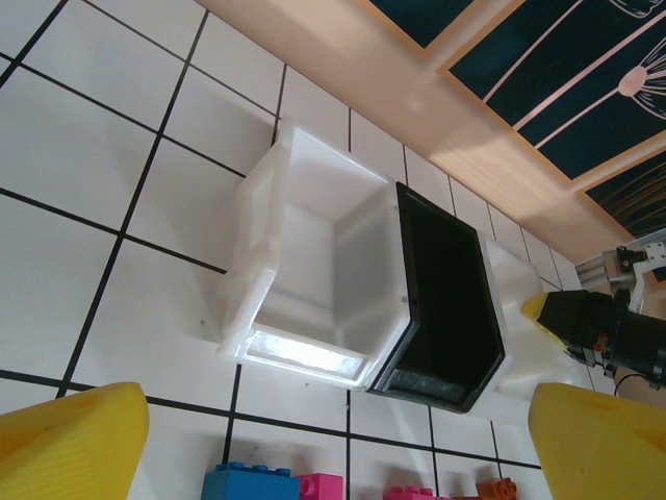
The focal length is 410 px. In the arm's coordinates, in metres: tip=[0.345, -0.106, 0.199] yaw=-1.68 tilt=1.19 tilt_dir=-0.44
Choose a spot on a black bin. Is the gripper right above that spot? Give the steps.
Black bin: at (447, 313)
Going straight down, the gripper lands at: (107, 476)
Gap right in the picture ≈ 0.270 m
Gap up in the picture ≈ 0.164 m
Picture right, in the arm's axes = (cos(yaw), sin(yaw)) = (cos(-1.68), sin(-1.68)) = (-0.109, -0.994)
Picture up, in the arm's axes = (-sin(yaw), cos(yaw)) = (0.994, -0.109)
Move = gap right * picture right + gap up * picture up = 0.270 * (-0.109, -0.994) + 0.164 * (0.994, -0.109) = (0.134, -0.286) m
New position = tip + move = (0.345, -0.106) + (0.134, -0.286) = (0.479, -0.392) m
Length of the move = sqrt(0.134^2 + (-0.286)^2) = 0.316 m
Lined up (within 0.02 m)? 0.316 >= 0.02, so no
